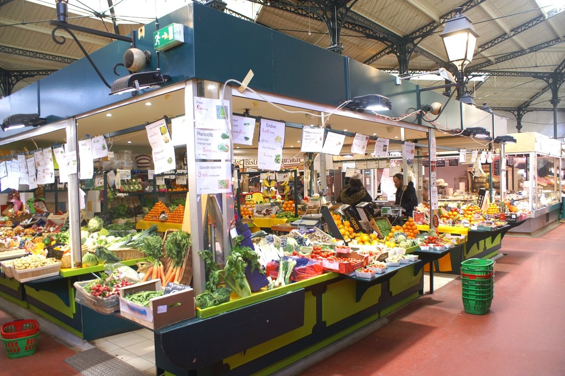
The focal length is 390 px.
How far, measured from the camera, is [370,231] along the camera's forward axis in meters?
5.86

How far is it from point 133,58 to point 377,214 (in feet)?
17.4

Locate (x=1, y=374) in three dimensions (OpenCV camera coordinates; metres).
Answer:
(-2.78, 1.84, 3.90)

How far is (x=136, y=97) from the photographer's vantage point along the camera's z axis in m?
3.67

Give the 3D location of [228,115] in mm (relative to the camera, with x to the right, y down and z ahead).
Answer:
(-447, -599, 3270)

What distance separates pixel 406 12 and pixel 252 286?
40.9ft

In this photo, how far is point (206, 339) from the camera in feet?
9.23

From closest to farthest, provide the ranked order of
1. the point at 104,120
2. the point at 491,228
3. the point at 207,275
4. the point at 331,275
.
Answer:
the point at 207,275, the point at 331,275, the point at 104,120, the point at 491,228

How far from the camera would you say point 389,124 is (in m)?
5.98

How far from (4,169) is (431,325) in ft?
23.0

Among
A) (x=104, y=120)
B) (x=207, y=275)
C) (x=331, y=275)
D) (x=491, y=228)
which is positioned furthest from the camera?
(x=491, y=228)

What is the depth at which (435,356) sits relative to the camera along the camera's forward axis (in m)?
4.08

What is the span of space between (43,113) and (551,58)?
23196 millimetres

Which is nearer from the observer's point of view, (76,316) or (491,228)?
(76,316)

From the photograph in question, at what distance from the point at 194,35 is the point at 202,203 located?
4.36 feet

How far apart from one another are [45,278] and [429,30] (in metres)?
14.3

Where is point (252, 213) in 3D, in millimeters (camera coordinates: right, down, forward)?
(-665, 552, 8633)

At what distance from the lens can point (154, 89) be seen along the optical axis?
11.1 ft

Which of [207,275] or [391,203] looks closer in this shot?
[207,275]

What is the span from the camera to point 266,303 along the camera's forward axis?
3.21 meters

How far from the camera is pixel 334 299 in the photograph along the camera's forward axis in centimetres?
430

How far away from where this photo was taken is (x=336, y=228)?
5.20 m

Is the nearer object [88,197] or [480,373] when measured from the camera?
[480,373]
